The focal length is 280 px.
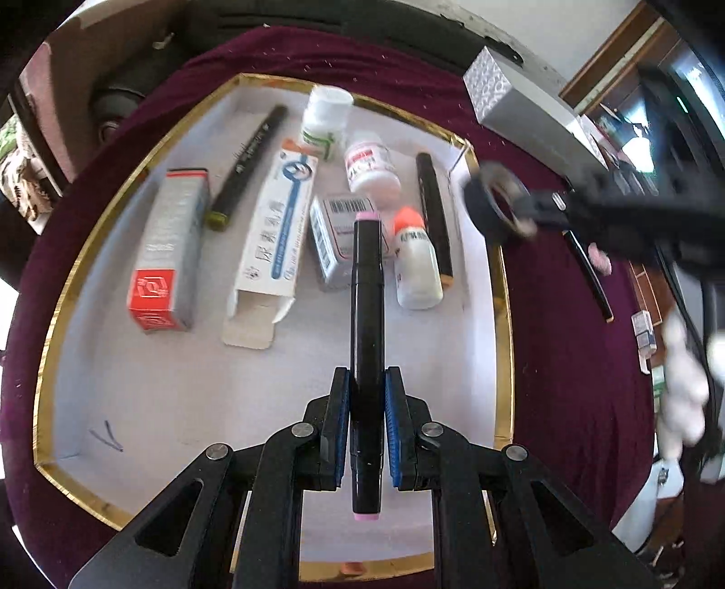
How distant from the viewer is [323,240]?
0.470 feet

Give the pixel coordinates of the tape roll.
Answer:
(493,204)

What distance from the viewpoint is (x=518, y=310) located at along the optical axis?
0.681ft

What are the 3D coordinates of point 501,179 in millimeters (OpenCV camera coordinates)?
(98, -89, 163)

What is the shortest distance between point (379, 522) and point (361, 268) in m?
0.13

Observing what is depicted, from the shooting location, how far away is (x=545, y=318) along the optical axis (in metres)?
0.22

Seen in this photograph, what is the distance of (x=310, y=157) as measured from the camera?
16.6 cm

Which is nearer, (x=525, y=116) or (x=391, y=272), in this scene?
(x=391, y=272)

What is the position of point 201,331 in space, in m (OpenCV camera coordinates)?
(-0.082, 0.013, 0.123)

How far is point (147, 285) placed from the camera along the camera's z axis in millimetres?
99

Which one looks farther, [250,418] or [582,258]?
[582,258]

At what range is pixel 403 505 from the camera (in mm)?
121

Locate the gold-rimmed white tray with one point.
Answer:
[64,317]

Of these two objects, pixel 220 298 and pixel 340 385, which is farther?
pixel 220 298

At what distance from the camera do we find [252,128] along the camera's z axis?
18.4 centimetres

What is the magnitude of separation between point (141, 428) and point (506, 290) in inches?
8.75

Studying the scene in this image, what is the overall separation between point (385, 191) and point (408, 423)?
0.15 meters

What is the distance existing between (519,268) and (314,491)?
24.4 cm

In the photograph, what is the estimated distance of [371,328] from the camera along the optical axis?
11.2cm
